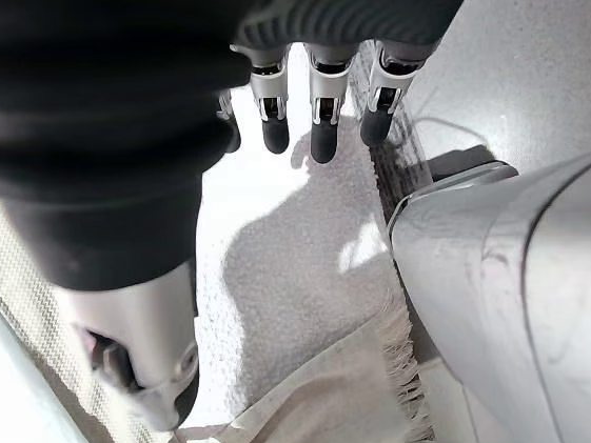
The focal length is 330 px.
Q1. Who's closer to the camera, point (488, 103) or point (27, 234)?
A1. point (27, 234)

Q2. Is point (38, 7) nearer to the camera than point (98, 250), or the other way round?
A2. point (38, 7)

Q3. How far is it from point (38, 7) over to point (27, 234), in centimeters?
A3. 7.2 cm

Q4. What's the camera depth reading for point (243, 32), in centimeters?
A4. 12.9 cm

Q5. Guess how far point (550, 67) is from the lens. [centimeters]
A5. 59.8 cm

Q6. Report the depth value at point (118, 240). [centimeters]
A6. 11.8 cm

